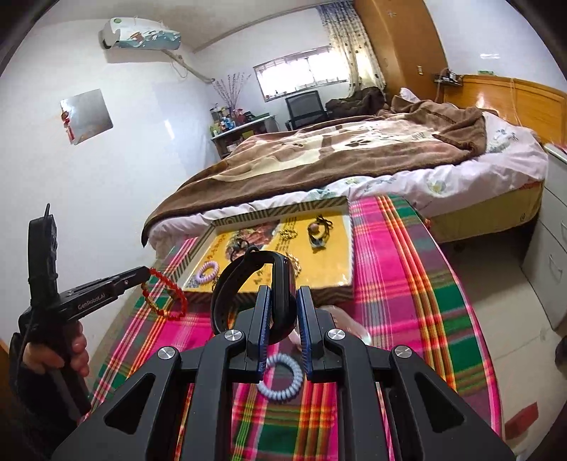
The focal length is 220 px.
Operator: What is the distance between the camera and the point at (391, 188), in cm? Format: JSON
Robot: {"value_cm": 55.9}
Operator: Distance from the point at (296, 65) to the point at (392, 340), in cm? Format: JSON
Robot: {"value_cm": 301.4}
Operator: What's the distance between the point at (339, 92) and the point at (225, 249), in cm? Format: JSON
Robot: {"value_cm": 262.8}
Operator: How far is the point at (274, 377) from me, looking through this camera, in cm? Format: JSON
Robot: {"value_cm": 20.6}
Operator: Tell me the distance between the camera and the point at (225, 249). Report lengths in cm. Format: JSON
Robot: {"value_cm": 45.5}
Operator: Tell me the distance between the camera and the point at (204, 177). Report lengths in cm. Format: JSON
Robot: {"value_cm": 109.9}
